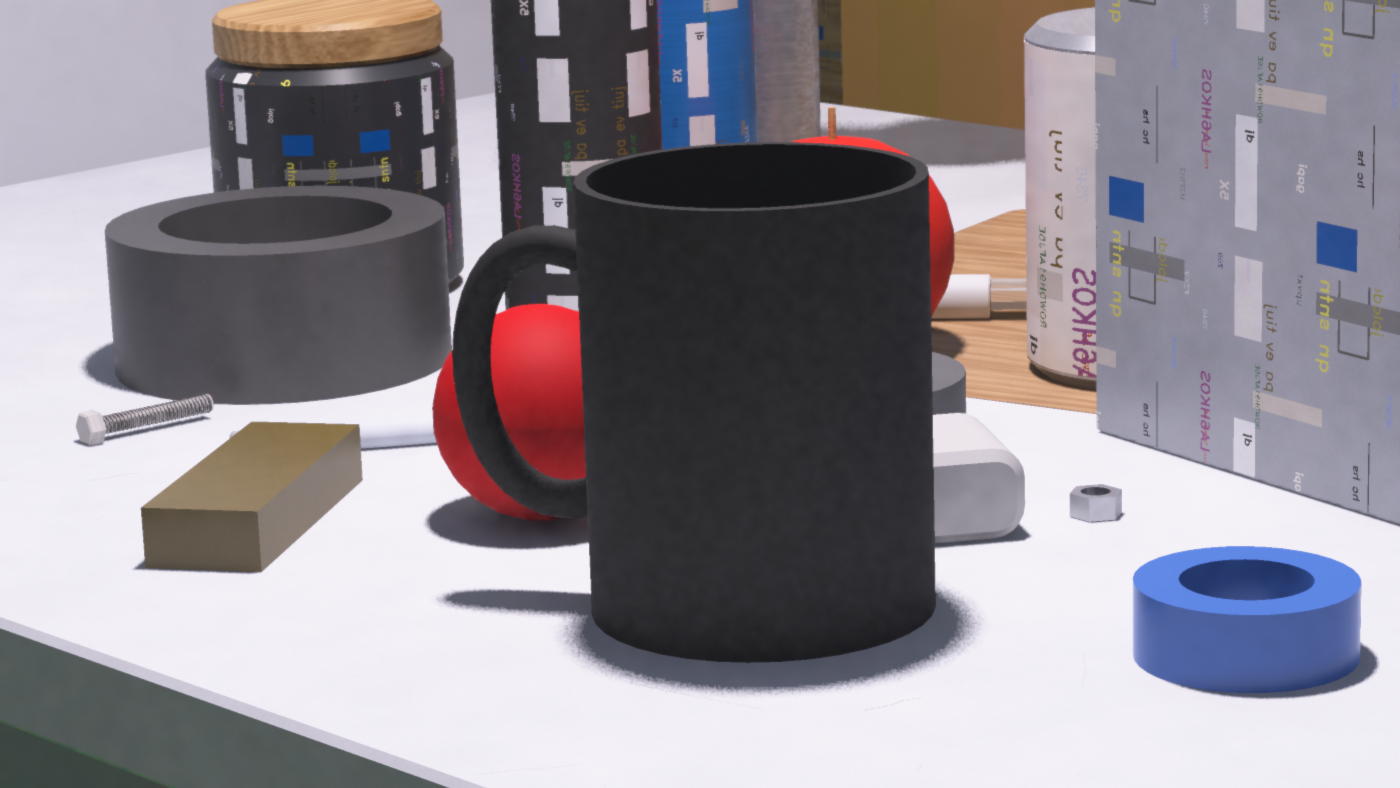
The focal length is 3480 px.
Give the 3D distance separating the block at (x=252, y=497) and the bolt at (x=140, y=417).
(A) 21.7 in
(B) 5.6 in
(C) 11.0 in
(B) 5.6 in
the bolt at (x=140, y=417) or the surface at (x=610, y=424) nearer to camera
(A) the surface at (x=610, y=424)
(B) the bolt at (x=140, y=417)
(A) the surface at (x=610, y=424)
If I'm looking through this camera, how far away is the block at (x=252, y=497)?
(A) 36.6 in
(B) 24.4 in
(A) 36.6 in
